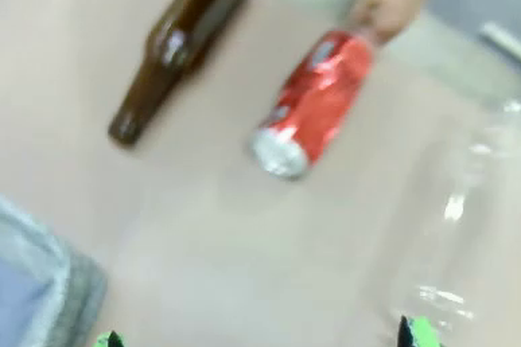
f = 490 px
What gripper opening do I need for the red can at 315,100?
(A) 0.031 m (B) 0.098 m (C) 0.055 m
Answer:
C
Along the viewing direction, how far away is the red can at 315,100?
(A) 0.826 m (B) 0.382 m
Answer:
B
